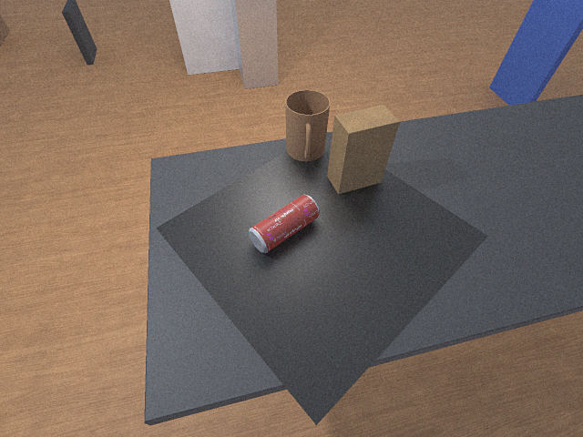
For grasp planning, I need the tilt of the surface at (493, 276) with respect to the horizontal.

0°

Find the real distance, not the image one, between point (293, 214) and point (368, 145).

7.5 inches

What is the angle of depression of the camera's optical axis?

52°

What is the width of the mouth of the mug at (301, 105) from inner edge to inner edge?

3.6 inches

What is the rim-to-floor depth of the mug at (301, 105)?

4.7 inches

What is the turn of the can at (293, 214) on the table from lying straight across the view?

40°

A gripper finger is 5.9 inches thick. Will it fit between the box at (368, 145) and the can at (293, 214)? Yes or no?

no

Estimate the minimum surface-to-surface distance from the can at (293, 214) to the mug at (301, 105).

4.2 inches

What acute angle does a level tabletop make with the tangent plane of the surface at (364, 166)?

90°

